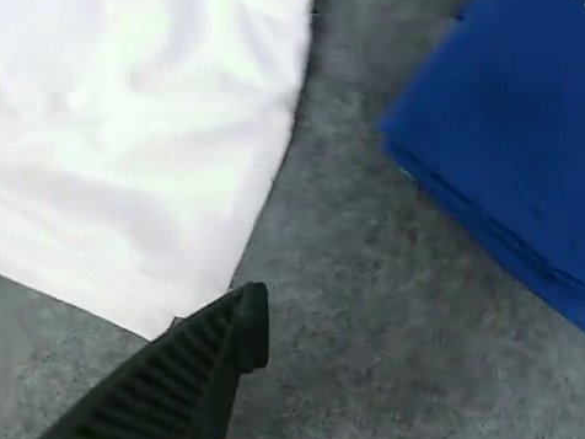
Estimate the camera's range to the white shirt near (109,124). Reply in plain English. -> Estimated at 24.6 cm.
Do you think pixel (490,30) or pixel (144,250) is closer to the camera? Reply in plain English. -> Pixel (490,30), by the look of it.
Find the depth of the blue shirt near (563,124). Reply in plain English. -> The depth is 19.3 cm.
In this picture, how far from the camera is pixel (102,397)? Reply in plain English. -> Depth: 9.1 cm.
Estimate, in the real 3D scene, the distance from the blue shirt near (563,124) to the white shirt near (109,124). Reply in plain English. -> I get 18.4 cm.
